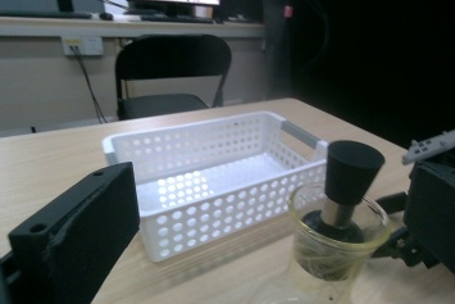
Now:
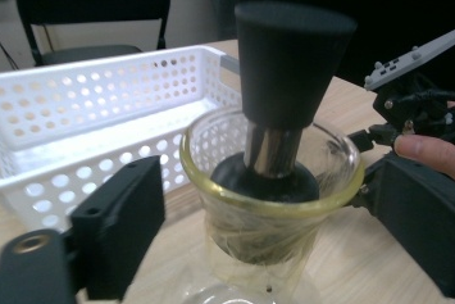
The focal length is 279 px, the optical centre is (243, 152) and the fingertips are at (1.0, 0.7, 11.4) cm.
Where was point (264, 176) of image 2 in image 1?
[333, 227]
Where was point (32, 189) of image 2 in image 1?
[161, 219]
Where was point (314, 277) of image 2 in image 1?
out of view
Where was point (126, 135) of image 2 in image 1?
[204, 181]
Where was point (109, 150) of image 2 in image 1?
[209, 197]
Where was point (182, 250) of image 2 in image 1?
[251, 277]
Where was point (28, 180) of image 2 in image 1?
[161, 213]
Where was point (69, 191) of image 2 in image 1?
[180, 223]
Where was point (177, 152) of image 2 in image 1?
[251, 200]
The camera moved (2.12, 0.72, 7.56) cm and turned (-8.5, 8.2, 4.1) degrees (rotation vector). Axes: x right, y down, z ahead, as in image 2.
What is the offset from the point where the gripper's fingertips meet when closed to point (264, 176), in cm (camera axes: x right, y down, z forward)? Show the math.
Match in image 1: (333, 227)
Lens distortion: small
Without the rotation = (333, 227) rotated by (8.5, -8.2, -4.1) degrees = (292, 177)
Disparity in x = 292 − 264 = 28 px
Pixels from centre = 292 − 243 = 49 px
Depth = (focal length × move right − pixels from centre × move ahead) ÷ disparity = (279 × 2.12 − 49 × 7.56) ÷ 28 = (591.48 − 370.44) ÷ 28 = 221.04 ÷ 28 = 7.9 cm
Right of the camera = (x − centre x) × depth ÷ focal length = (264 − 243) × 7.9 ÷ 279 = 0.6 cm
Down from the camera = (y − centre y) × depth ÷ focal length = (176 − 152) × 7.9 ÷ 279 = 0.7 cm
Offset = (right, down, depth) − fingertips = (0.6, 0.7, 7.9) − (1.0, 0.7, 11.4) = (-0.4, 0.0, -3.5) cm
Between the fingers? maybe
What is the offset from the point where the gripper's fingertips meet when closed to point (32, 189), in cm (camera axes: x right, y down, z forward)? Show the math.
Match in image 1: (161, 219)
Lens distortion: small
Without the rotation = (161, 219) rotated by (8.5, -8.2, -4.1) degrees = (122, 186)
Disparity in x = 122 − 32 = 90 px
Pixels from centre = 122 − 243 = -121 px
Depth = (focal length × move right − pixels from centre × move ahead) ÷ disparity = (279 × 2.12 − (-121) × 7.56) ÷ 90 = (591.48 − (-914.76)) ÷ 90 = 1506.24 ÷ 90 = 16.7 cm
Right of the camera ≈ -12.8 cm
Down from the camera ≈ 2.2 cm
Offset = (right, down, depth) − fingertips = (-12.8, 2.2, 16.7) − (1.0, 0.7, 11.4) = (-13.8, 1.5, 5.3) cm
Between the fingers? no
